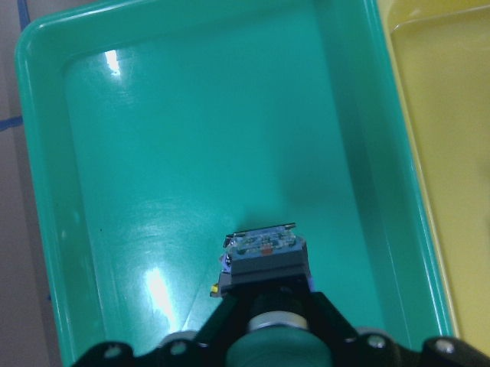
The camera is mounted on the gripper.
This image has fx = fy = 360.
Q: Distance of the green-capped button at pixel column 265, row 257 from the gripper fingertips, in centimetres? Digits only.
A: 3
